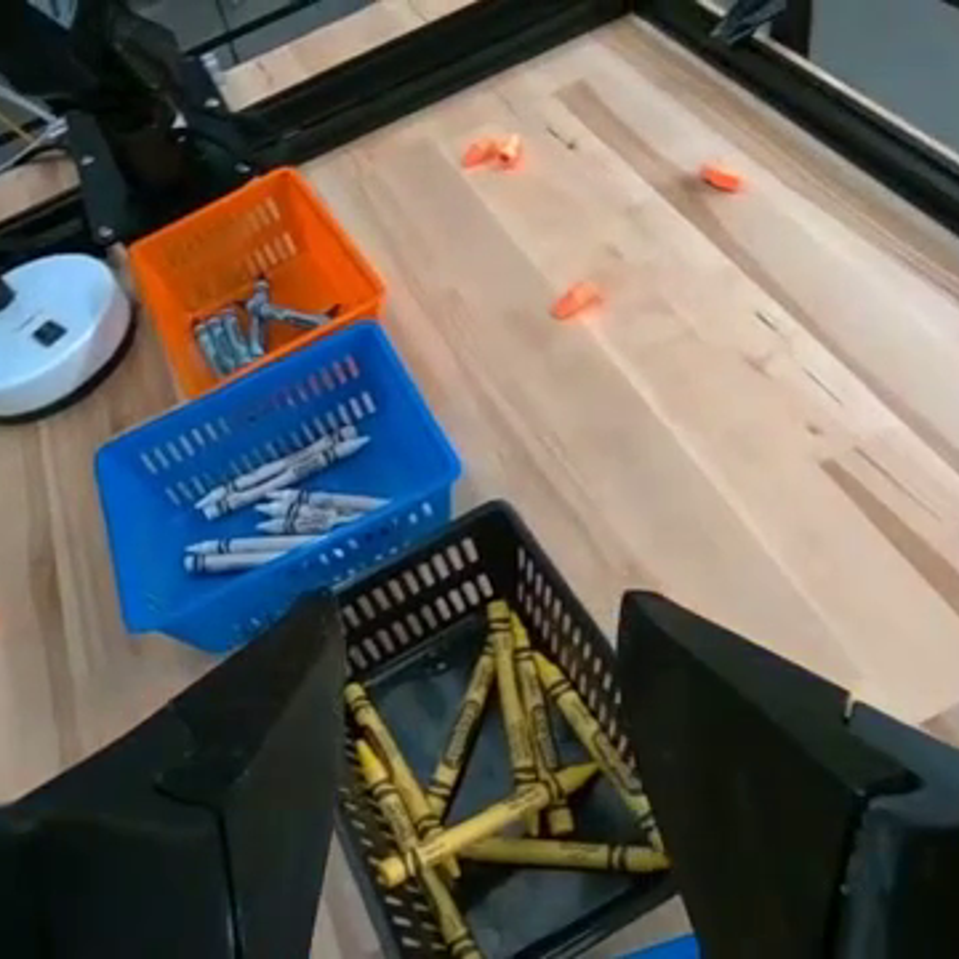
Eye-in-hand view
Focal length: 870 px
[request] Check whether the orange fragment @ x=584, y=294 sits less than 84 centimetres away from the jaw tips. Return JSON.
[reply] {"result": true}
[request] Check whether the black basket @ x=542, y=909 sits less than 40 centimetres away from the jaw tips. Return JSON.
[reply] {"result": true}
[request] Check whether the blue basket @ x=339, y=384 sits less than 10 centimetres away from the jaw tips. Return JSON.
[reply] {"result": false}
